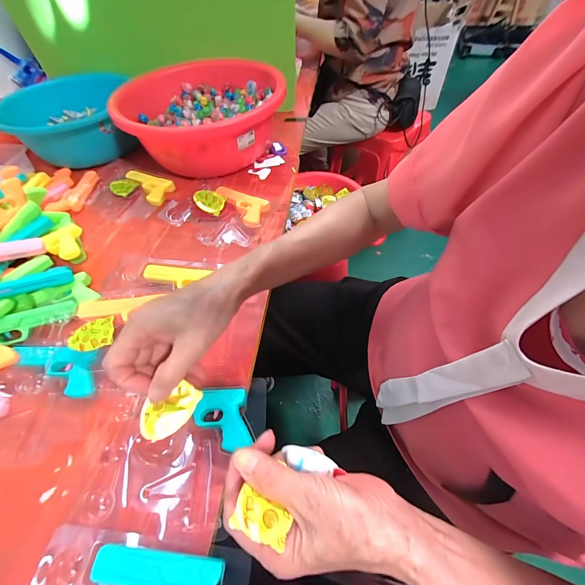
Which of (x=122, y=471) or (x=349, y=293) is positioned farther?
(x=349, y=293)

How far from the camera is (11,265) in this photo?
0.418 m

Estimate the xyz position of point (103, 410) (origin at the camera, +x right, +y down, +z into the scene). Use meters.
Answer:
(-0.209, 0.131, 0.310)

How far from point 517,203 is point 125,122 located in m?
0.541

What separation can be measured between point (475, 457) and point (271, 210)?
0.424m

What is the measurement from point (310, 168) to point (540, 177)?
1.504m

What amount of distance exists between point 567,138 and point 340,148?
3.753 feet

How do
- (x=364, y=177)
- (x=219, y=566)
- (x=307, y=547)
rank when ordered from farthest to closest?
(x=364, y=177)
(x=219, y=566)
(x=307, y=547)

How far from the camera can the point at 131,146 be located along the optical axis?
0.591 m

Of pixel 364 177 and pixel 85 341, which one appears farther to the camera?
pixel 364 177

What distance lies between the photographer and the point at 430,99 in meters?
1.318

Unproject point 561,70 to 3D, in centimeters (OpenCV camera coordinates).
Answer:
(15.7, -13.0, 16.4)

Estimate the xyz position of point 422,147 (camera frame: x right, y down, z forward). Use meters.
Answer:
(0.127, -0.141, 0.272)

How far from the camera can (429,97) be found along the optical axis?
4.277 ft

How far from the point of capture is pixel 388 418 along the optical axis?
348 millimetres

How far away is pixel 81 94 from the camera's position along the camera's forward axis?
660 mm

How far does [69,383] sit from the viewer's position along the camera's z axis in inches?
12.55

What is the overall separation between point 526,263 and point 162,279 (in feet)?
1.325

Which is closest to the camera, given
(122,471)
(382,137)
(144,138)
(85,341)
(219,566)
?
(219,566)

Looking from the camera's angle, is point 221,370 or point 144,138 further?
point 144,138

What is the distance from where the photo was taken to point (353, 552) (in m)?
0.178

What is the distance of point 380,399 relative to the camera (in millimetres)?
360

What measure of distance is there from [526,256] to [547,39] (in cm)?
13.2
